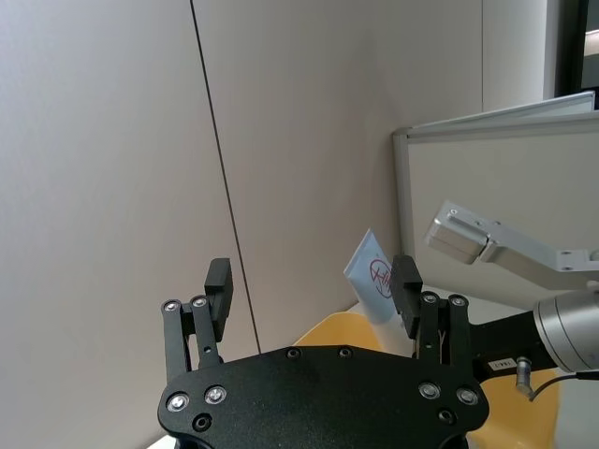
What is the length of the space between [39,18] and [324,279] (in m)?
0.59

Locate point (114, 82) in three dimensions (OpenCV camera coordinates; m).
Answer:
(-0.209, -0.162, 0.414)

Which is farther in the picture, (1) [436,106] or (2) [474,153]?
(1) [436,106]

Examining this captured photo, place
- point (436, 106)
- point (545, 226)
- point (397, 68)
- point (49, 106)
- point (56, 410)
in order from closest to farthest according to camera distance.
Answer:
point (49, 106)
point (56, 410)
point (545, 226)
point (397, 68)
point (436, 106)

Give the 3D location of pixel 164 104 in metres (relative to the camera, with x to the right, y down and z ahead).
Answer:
(-0.168, -0.152, 0.458)

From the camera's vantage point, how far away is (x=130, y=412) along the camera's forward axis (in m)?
0.49

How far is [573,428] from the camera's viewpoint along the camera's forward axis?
0.48 meters

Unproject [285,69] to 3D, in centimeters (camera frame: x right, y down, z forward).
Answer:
(-2.0, -24.6, 57.8)

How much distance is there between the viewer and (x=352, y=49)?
67.1cm

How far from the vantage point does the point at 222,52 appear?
498 millimetres

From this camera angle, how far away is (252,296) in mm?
629

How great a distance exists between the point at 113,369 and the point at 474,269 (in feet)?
2.38

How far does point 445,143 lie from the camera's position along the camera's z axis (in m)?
0.75

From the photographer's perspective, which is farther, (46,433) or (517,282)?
(517,282)

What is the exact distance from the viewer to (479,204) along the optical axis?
750 millimetres

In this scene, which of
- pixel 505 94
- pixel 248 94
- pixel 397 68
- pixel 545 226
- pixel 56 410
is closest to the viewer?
pixel 56 410

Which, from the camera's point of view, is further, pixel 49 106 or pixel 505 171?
pixel 505 171

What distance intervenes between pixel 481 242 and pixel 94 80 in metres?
0.42

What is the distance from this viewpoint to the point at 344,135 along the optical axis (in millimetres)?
706

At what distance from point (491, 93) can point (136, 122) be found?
1.04m

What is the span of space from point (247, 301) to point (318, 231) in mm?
194

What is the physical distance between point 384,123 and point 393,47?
0.15 meters

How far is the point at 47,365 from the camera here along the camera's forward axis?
41.1 cm
